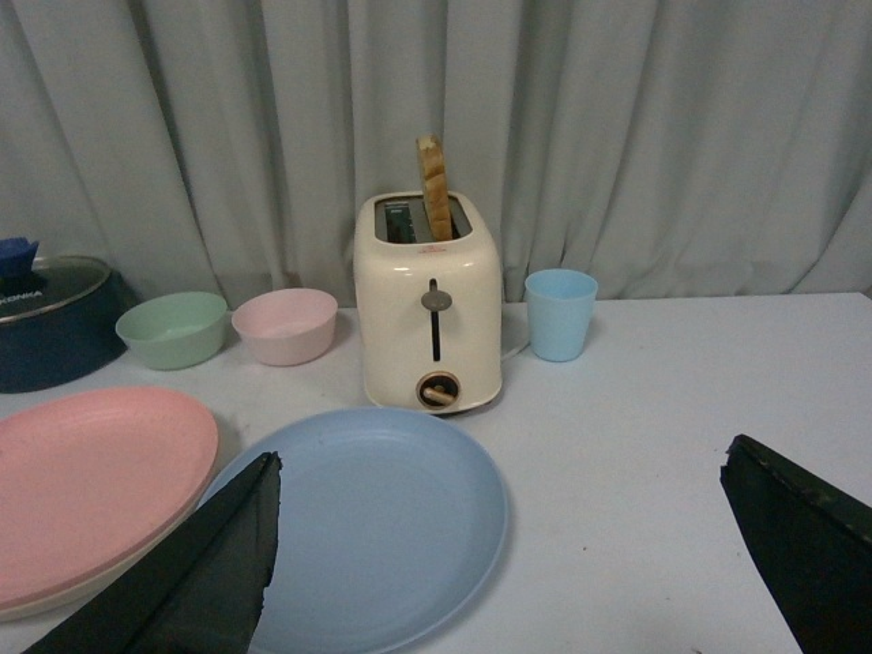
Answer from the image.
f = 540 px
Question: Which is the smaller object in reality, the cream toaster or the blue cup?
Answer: The blue cup

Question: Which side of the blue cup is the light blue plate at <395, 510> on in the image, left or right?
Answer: Left

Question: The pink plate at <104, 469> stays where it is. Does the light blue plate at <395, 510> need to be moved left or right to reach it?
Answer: Left

